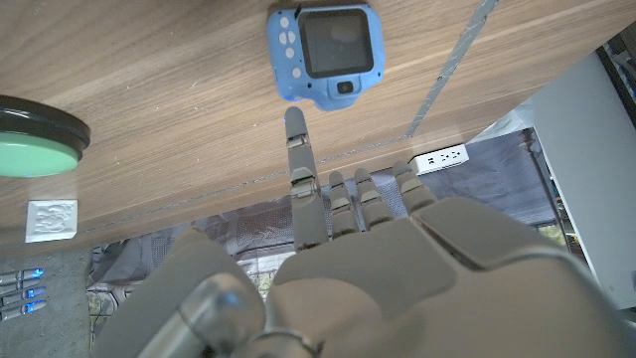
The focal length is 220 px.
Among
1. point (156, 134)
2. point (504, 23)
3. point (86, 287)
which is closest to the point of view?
point (504, 23)

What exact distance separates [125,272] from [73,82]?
3.077ft

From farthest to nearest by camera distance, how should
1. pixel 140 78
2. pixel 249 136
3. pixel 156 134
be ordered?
pixel 249 136 > pixel 156 134 > pixel 140 78

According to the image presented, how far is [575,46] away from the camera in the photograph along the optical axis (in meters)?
0.282

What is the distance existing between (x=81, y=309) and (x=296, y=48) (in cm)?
126.0

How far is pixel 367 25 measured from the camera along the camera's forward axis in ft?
0.497

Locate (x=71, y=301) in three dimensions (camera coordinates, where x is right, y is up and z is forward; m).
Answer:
(-0.927, -0.412, 0.847)

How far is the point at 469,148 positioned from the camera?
635mm

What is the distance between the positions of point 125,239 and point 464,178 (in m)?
1.203

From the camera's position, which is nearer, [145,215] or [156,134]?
[156,134]

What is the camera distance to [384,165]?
26.30 inches

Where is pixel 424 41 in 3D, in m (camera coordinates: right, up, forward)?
(0.106, 0.125, 0.209)

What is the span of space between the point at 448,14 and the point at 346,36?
0.353 feet

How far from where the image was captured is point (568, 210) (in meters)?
1.099

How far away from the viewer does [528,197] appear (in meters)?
0.575

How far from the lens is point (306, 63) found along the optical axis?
14.5 centimetres

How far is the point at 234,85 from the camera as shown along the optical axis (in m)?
0.207

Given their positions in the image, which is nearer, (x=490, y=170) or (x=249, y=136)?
(x=249, y=136)

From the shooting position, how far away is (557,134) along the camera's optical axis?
1.180 meters

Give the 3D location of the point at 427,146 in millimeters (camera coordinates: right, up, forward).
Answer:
(296, 90, 570)

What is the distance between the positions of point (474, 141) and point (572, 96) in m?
1.162

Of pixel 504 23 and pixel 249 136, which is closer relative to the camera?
pixel 504 23

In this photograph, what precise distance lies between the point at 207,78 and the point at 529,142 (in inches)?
30.23
